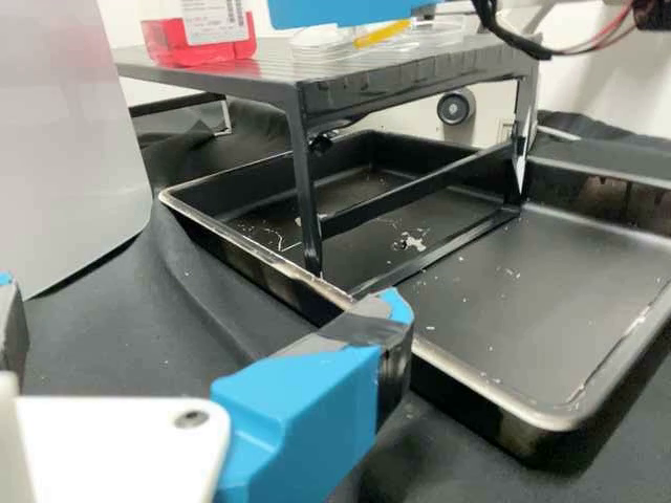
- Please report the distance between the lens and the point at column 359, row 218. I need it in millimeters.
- 299 millimeters
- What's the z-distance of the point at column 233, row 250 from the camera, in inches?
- 13.7 inches
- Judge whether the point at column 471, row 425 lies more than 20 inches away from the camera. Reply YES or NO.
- NO
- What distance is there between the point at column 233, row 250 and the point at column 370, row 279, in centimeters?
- 10.5 centimeters
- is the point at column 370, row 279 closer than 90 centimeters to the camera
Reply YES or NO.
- YES
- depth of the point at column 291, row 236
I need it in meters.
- 0.425 meters
